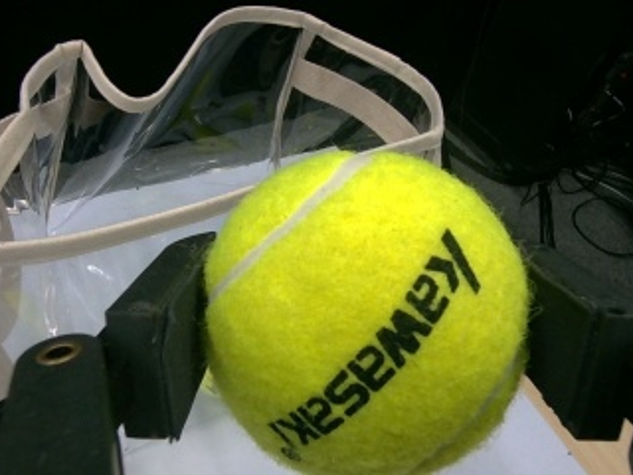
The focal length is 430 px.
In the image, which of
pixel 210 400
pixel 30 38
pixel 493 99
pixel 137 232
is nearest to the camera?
pixel 137 232

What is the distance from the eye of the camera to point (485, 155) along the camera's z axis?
165.4 cm

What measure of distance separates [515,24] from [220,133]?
1.182m

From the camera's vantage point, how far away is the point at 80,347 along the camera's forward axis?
0.217 ft

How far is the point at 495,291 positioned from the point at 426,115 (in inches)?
9.82

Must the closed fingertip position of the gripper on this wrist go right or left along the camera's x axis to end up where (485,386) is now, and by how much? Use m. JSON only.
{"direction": "right", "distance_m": 0.019}

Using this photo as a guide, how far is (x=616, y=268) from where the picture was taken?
53.87 inches

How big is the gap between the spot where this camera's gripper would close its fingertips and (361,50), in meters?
0.248

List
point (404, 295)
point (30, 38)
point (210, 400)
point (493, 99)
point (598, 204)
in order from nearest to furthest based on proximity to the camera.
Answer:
point (404, 295), point (210, 400), point (30, 38), point (493, 99), point (598, 204)

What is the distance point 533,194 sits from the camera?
1.564 meters

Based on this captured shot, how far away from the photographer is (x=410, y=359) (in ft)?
0.226

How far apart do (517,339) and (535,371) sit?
1.5 centimetres

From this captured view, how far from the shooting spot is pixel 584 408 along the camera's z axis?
0.236 ft

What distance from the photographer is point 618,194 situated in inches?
62.93

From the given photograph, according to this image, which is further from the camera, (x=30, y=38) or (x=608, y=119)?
(x=608, y=119)

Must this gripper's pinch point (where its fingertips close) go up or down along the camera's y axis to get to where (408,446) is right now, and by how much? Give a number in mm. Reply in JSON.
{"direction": "down", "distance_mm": 27}

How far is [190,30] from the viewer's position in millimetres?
1162

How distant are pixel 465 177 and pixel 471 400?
64.20 inches

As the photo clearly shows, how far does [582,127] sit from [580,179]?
19.4cm

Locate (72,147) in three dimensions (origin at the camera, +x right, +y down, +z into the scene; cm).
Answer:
(-17.9, -6.6, 31.4)

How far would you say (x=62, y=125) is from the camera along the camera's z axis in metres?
0.291

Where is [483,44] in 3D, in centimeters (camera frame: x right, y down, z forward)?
(49.5, -57.0, 125.9)

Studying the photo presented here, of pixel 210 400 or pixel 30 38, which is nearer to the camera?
pixel 210 400

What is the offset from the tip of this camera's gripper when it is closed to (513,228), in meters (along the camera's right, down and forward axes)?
(0.657, -0.038, 1.332)

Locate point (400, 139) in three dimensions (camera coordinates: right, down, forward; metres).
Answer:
(0.065, -0.076, 0.331)

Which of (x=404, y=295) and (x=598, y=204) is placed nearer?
(x=404, y=295)

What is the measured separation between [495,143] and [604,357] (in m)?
1.668
